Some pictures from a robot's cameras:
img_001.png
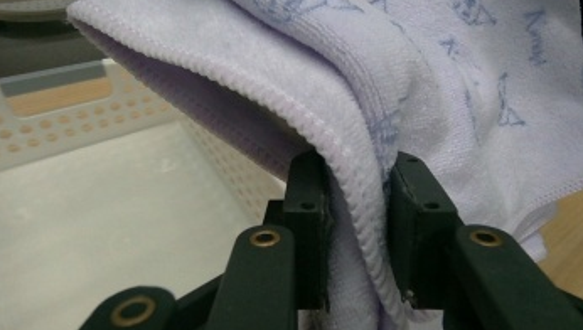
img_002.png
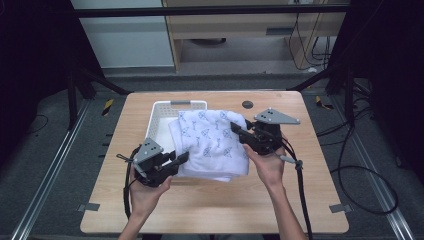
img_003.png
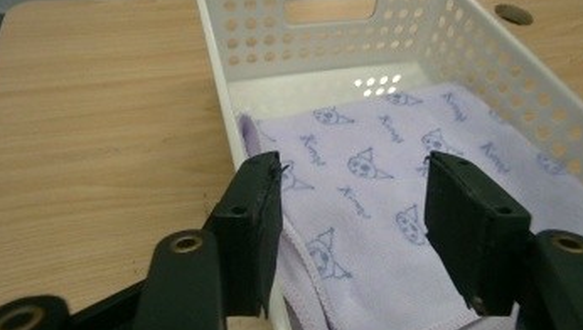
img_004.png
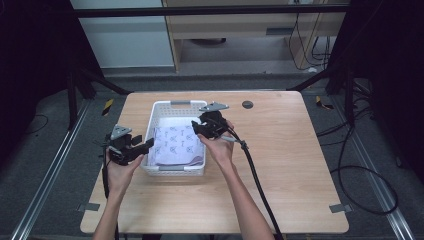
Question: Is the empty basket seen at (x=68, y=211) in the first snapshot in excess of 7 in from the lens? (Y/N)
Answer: Y

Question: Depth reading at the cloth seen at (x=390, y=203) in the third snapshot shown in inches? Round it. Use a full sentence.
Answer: Seen from the camera, the cloth seen at (x=390, y=203) in the third snapshot shown lies at a depth of 8 in.

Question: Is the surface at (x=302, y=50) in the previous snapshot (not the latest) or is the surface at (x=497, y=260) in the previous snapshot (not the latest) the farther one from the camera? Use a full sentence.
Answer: Out of the surface at (x=302, y=50) in the previous snapshot (not the latest) and the surface at (x=497, y=260) in the previous snapshot (not the latest), the one further from the camera is the surface at (x=302, y=50) in the previous snapshot (not the latest).

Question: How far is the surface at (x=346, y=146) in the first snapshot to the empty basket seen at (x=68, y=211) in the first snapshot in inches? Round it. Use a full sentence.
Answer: distance from the surface at (x=346, y=146) in the first snapshot to the empty basket seen at (x=68, y=211) in the first snapshot is roughly 13 in

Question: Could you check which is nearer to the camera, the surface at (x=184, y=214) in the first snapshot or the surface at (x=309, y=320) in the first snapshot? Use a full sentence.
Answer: Of the surface at (x=309, y=320) in the first snapshot and the surface at (x=184, y=214) in the first snapshot, the one nearer the lens is the surface at (x=309, y=320) in the first snapshot.

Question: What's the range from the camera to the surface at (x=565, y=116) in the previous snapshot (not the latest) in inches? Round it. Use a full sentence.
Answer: In camera coordinates, the surface at (x=565, y=116) in the previous snapshot (not the latest) has a depth of 9 in.

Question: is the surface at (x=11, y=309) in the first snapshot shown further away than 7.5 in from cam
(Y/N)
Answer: Y

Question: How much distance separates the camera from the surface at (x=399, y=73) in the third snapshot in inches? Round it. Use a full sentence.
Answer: Looking through the camera, the surface at (x=399, y=73) in the third snapshot is about 13 in away.

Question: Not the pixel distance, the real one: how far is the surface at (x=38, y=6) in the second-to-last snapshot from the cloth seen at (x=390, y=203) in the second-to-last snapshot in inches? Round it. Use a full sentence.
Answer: As the crow flies, the surface at (x=38, y=6) in the second-to-last snapshot to the cloth seen at (x=390, y=203) in the second-to-last snapshot is 15 in.

